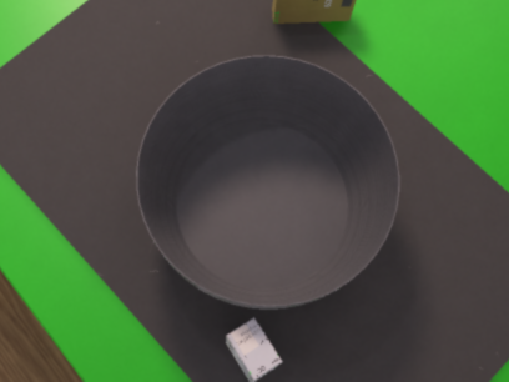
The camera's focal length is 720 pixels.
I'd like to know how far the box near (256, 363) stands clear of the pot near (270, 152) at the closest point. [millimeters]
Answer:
9 mm.
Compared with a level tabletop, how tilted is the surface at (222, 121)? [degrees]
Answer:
58°.
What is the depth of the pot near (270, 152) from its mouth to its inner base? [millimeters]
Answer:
103 mm.
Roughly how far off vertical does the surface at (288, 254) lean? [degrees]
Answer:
90°.
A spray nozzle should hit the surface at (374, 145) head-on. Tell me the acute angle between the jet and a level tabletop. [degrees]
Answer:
10°.
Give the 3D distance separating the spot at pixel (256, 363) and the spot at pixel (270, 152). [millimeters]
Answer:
246 mm.
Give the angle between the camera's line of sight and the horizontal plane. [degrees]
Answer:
73°.
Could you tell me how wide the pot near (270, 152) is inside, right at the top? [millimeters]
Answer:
250 mm.
